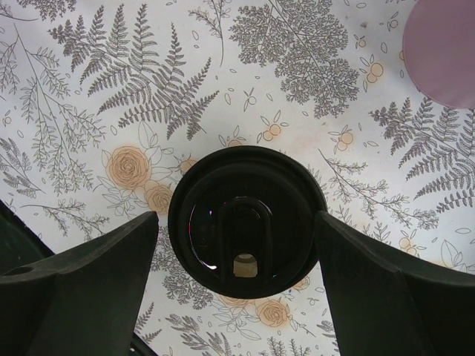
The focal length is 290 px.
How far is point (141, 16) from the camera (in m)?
0.25
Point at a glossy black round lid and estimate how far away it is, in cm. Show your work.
Pixel: (245, 204)
Opposite edges: (232, 297), (258, 147)
Size in pixels = √((258 − 232)² + (297 − 147)²) = 152 px
True size ≈ 8.2 cm
Distance = focal length × true size / size in pixels = 290 × 8.2 / 152 = 15.6 cm
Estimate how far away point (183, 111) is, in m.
0.25
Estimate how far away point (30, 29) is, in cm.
25.5
